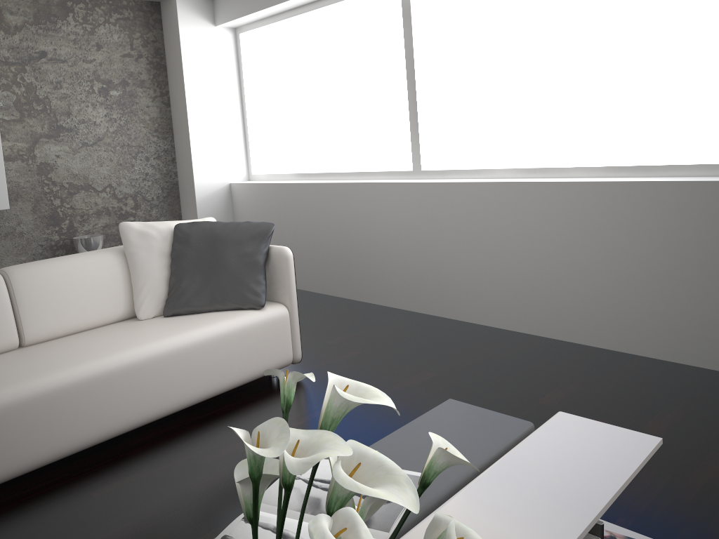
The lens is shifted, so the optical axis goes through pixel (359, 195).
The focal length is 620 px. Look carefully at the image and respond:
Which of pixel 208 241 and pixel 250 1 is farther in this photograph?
pixel 250 1

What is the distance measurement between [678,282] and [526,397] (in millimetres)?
923

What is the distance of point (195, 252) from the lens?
10.3 feet

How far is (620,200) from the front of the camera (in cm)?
305

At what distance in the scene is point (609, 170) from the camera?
10.8 ft

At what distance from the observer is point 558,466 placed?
5.09 feet

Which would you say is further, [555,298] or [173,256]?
[555,298]

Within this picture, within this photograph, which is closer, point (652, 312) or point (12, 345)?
point (12, 345)

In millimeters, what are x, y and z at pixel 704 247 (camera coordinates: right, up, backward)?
(1561, -236, -2796)

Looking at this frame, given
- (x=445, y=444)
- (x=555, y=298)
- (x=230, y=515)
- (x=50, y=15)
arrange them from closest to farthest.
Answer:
(x=445, y=444) → (x=230, y=515) → (x=555, y=298) → (x=50, y=15)

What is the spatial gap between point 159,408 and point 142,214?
3.01 meters

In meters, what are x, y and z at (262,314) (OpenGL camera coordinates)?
(-0.47, -0.57, -2.99)

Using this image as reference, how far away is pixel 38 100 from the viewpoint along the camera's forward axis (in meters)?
4.74

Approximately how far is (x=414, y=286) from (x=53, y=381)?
2358 millimetres

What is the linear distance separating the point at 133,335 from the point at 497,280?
2.02m

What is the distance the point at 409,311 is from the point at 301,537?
2872mm

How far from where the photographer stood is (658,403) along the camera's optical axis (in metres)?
2.54

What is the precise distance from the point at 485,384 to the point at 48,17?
4205 millimetres

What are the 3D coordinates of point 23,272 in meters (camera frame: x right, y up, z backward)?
(-1.53, -0.35, -2.82)

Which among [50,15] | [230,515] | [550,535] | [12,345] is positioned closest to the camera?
[550,535]

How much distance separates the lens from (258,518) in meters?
0.90

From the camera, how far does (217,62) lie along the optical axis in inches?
216

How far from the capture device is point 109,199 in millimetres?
5116
